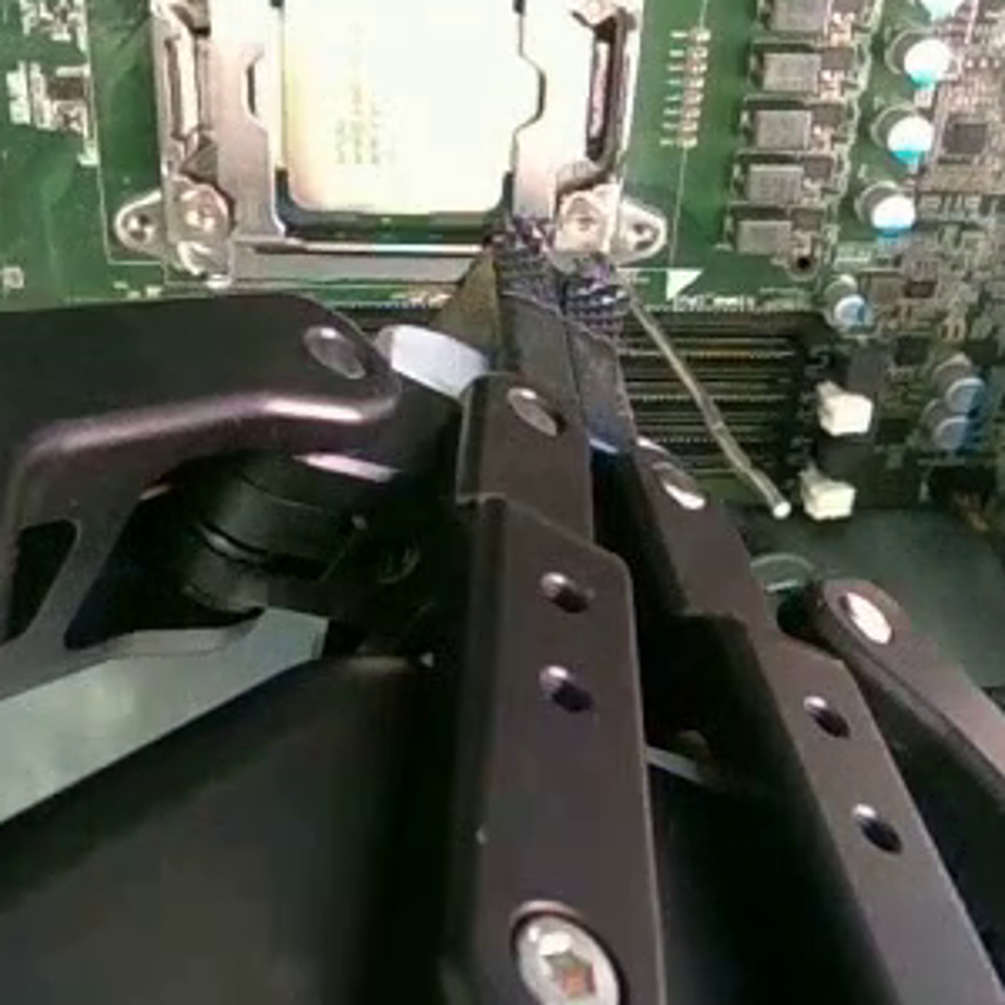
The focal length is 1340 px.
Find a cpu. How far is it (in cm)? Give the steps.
Position in the image: (403, 82)
Edges: (279, 92), (534, 92)
Apparent size = 534 - 279 = 255 px
Actual size ~ 4.4 cm
Distance = focal length * actual size / apparent size = 1340 * 4.4 / 255 = 23.1 cm
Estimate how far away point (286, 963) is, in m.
0.065
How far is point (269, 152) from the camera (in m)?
0.234
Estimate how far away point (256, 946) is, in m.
0.065
